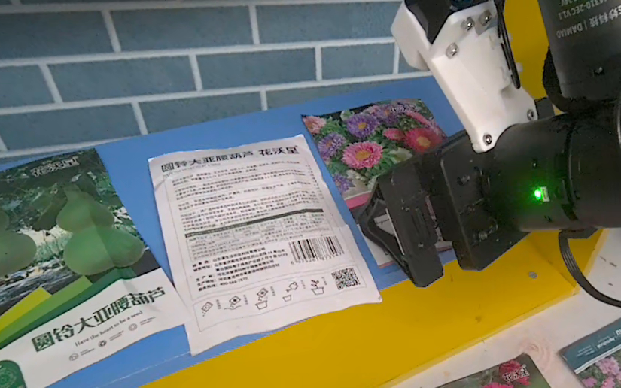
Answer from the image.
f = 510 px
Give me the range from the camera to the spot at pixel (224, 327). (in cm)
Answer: Approx. 29.5 centimetres.
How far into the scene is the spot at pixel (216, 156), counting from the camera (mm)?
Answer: Approx. 408 millimetres.
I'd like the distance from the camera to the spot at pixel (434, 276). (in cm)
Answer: Approx. 28.3 centimetres.
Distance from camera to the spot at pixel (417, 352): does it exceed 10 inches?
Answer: Yes.
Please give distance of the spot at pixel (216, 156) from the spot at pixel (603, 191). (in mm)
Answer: Approx. 280 millimetres.
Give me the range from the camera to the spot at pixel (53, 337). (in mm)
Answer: Approx. 297 millimetres.
